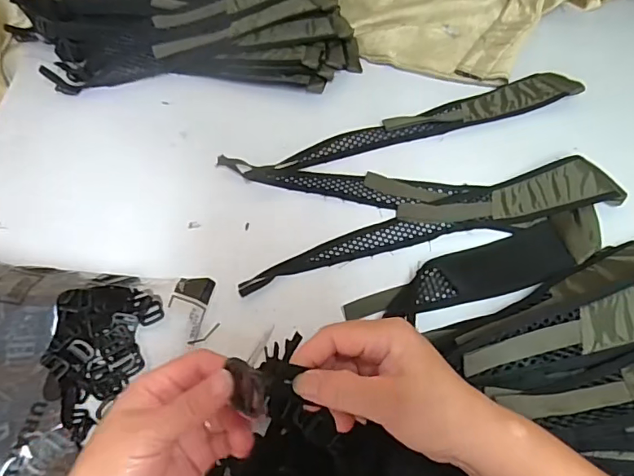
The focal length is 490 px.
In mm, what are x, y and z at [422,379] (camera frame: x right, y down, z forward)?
(62, 83, 290)

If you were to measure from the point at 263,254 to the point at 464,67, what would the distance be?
44.7 cm

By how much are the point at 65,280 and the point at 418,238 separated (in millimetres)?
403

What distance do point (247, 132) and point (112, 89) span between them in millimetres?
242

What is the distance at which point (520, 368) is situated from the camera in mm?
449

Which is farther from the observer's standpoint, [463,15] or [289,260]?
[463,15]

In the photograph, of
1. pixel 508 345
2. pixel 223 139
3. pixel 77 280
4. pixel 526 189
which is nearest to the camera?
pixel 508 345

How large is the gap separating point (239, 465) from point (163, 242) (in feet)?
0.974

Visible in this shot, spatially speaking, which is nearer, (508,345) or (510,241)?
(508,345)

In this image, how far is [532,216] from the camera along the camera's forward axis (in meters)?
0.600

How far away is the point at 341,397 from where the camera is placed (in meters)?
0.290

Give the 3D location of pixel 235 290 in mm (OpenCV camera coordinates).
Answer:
(-93, 60, 584)

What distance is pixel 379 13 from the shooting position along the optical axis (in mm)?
836

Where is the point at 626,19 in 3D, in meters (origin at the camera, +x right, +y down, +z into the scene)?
(0.577, -0.408, 0.869)

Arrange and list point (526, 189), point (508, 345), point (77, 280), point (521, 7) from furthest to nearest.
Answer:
1. point (521, 7)
2. point (526, 189)
3. point (77, 280)
4. point (508, 345)

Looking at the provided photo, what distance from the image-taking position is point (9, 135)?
0.750 metres

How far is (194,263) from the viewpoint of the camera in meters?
0.609

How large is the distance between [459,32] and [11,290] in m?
0.740

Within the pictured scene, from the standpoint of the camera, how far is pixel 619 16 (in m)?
0.873

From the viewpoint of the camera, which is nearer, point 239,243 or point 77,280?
point 77,280

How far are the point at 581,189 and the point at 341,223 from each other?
0.304m

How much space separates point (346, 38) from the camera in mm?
760

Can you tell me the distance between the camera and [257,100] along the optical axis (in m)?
0.742
